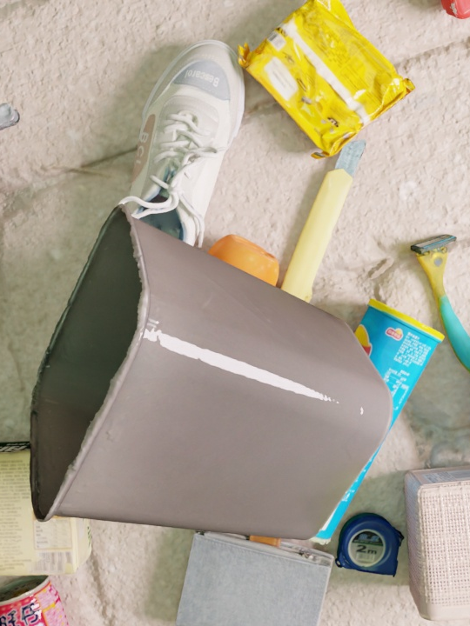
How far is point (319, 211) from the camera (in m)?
0.715
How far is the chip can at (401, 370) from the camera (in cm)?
70.5
